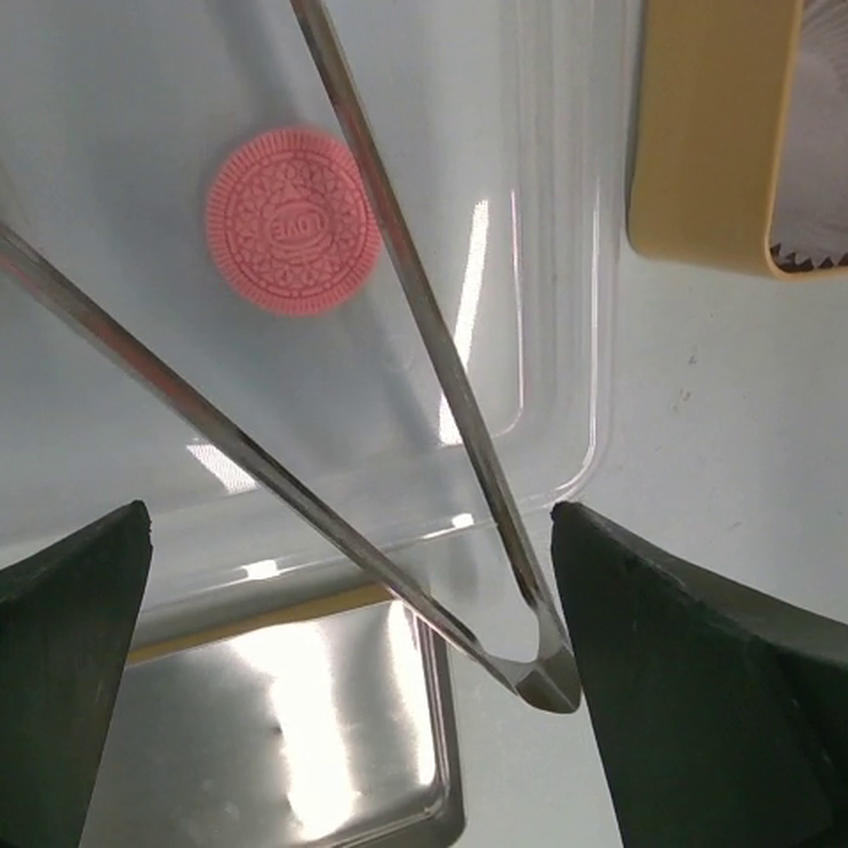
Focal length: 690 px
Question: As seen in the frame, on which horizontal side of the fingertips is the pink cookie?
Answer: left

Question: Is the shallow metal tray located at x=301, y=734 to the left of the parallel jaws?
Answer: yes

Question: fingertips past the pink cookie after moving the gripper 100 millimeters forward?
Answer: yes

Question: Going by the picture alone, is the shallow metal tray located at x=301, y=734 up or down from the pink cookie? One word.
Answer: down

